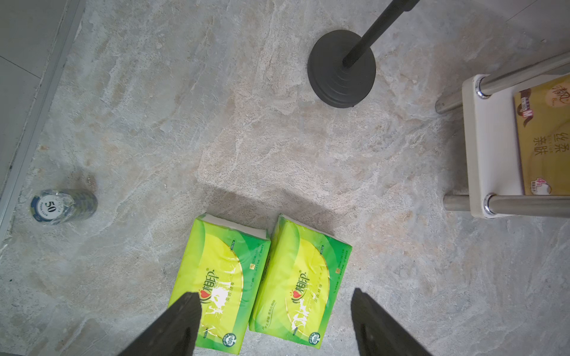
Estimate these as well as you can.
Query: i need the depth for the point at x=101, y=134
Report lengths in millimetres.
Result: It's about 270 millimetres away.
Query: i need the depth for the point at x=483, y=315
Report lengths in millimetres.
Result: It's about 361 millimetres away.
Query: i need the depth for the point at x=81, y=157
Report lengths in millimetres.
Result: It's about 266 millimetres away.
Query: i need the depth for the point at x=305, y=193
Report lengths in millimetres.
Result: It's about 312 millimetres away.
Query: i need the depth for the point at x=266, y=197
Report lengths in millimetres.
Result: It's about 303 millimetres away.
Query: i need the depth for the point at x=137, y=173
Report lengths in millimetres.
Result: It's about 276 millimetres away.
